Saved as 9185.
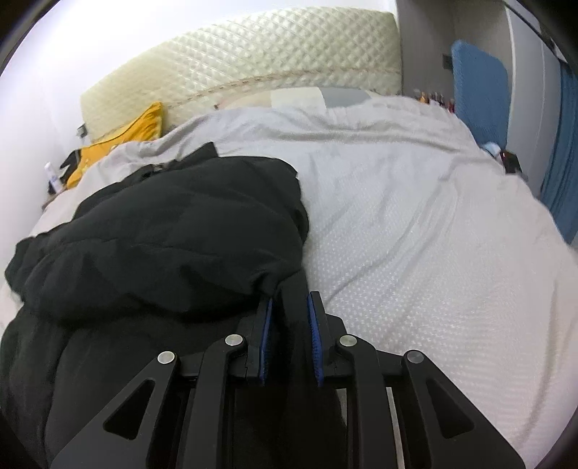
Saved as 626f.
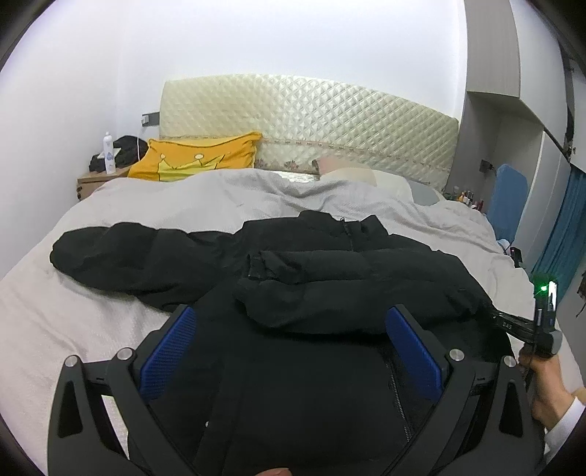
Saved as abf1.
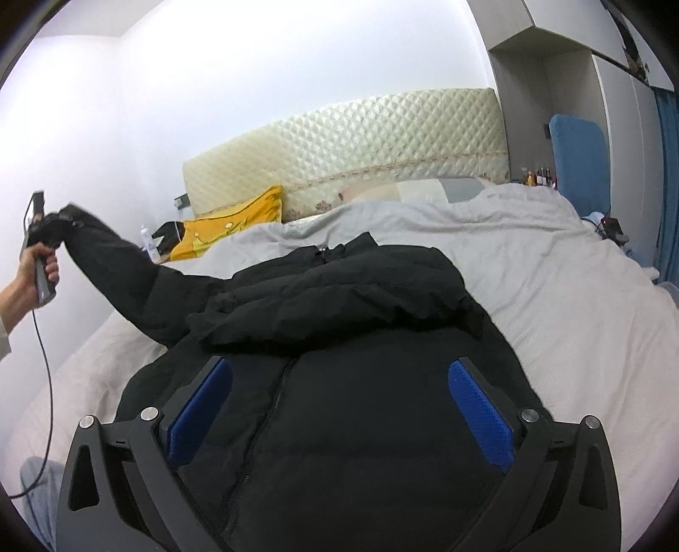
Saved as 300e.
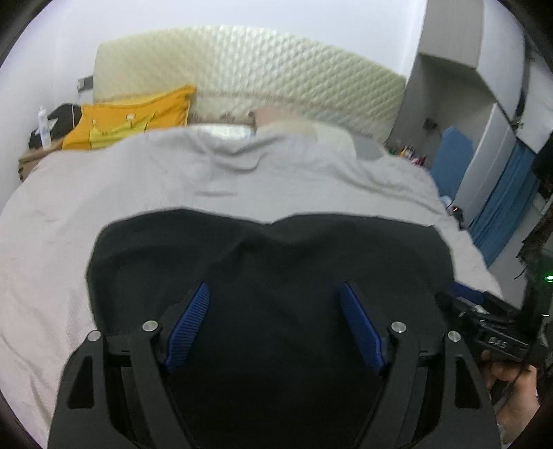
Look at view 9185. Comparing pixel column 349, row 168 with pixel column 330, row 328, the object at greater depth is pixel column 349, row 168.
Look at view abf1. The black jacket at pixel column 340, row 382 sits 26.2 centimeters from the camera.
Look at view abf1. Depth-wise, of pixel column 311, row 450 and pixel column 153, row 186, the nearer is pixel column 311, row 450.
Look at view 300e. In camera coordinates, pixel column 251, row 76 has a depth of 80.3 centimeters.
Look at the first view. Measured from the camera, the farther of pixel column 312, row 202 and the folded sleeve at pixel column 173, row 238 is pixel column 312, row 202.
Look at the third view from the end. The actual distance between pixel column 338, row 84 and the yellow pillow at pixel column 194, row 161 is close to 78.6 centimeters.
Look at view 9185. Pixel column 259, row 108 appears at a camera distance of 50.5 centimeters.
